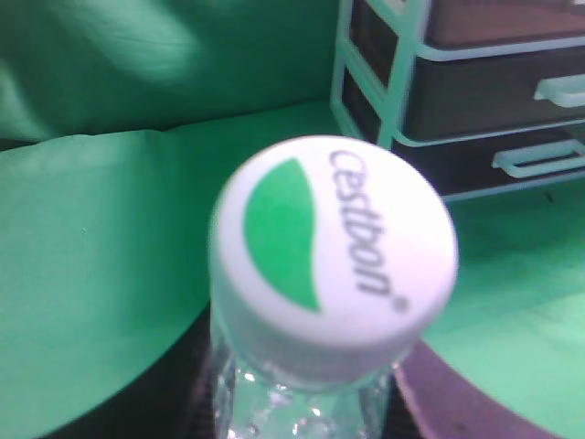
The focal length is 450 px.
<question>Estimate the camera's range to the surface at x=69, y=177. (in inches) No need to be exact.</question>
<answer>22</answer>
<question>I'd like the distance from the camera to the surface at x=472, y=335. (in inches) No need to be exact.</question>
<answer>16</answer>
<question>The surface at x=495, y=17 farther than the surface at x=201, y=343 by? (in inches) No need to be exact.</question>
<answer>11</answer>
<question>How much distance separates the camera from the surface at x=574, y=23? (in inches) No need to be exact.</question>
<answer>15</answer>
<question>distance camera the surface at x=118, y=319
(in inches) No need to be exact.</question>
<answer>17</answer>
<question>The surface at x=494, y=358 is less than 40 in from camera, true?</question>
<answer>yep</answer>
